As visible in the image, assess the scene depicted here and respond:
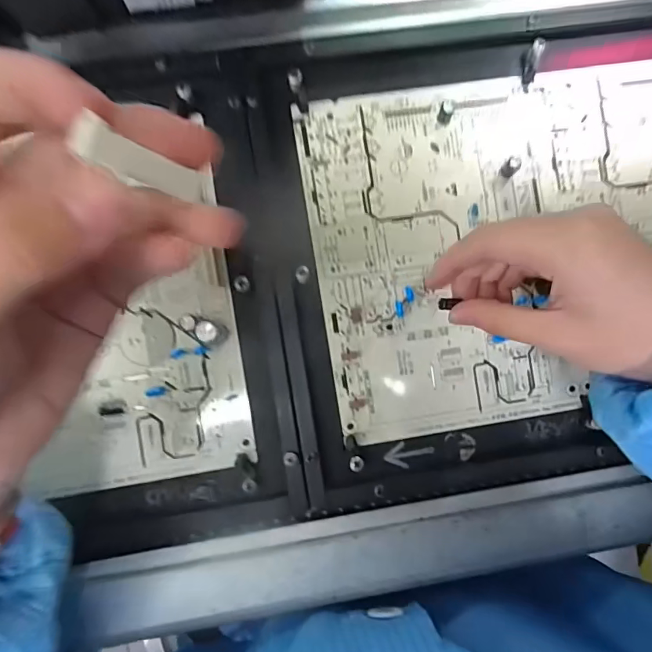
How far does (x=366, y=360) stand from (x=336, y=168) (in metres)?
0.112

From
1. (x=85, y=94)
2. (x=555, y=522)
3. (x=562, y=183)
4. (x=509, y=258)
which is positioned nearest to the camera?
(x=85, y=94)

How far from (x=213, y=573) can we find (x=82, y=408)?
0.378ft

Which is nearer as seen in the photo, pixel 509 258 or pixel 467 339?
pixel 509 258

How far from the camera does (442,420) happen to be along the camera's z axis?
254 millimetres

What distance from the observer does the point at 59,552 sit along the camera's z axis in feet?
0.604

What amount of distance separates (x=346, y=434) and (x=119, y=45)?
234 millimetres

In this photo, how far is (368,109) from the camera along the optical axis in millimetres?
269

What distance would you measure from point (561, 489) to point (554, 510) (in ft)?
0.042

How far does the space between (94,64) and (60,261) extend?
202 mm

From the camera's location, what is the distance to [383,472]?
0.834 feet

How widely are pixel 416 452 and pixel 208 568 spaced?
130 millimetres

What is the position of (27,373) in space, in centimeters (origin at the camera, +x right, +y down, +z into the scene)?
(-8.4, 1.4, 13.7)

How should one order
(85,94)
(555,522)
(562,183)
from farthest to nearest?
1. (562,183)
2. (555,522)
3. (85,94)

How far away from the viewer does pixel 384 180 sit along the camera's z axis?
0.873 ft

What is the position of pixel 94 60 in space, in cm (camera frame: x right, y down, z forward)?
(-11.5, -13.3, 25.0)

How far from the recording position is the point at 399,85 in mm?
273

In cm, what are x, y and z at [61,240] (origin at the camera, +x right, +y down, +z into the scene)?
(-5.4, -1.7, 10.0)

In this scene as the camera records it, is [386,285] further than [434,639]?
Yes

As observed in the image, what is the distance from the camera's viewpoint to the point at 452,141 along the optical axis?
266 millimetres

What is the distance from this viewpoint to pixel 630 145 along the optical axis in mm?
263

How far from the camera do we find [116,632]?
245mm

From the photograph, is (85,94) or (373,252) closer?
(85,94)
